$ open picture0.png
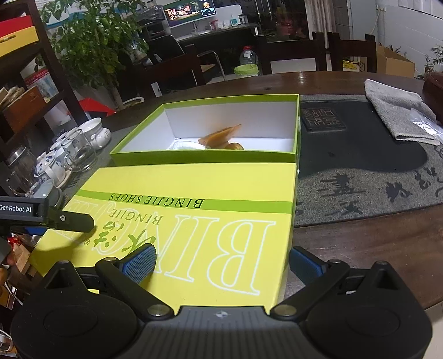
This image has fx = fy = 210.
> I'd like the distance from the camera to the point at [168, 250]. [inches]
5.5
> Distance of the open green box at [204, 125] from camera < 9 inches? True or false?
False.
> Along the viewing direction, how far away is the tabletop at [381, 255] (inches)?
7.7
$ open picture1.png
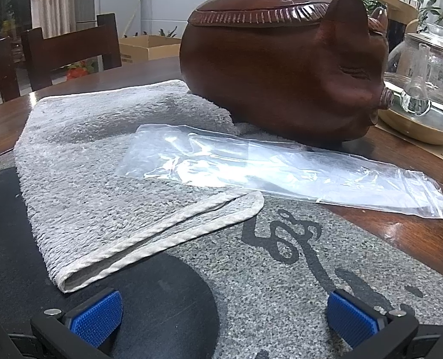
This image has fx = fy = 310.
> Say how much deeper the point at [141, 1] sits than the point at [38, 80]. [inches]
87.4
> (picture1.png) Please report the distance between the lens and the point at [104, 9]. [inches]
109.6
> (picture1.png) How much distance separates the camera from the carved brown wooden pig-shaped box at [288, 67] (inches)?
9.0
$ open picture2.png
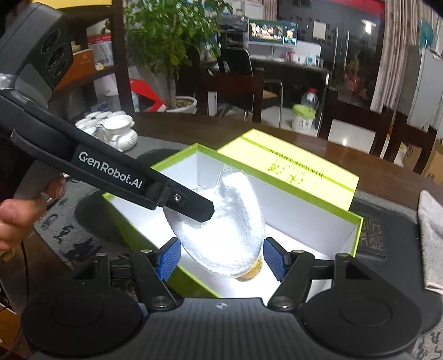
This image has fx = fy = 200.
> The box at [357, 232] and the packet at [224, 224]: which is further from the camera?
box
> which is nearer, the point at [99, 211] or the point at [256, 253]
point at [256, 253]
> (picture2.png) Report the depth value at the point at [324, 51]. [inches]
99.0
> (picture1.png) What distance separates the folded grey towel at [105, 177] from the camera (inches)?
7.9
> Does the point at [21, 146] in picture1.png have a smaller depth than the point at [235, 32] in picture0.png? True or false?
True.
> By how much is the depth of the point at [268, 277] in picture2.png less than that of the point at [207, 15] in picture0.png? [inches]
73.1
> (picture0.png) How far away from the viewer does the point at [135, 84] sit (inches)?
65.6
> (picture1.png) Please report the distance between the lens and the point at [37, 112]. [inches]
12.3
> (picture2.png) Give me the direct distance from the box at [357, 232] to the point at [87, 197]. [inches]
18.3
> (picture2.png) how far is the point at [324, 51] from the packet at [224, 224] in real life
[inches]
147.5
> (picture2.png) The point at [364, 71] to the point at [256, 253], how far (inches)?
154.3
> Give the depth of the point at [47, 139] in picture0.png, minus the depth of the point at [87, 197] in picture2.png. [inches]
23.7
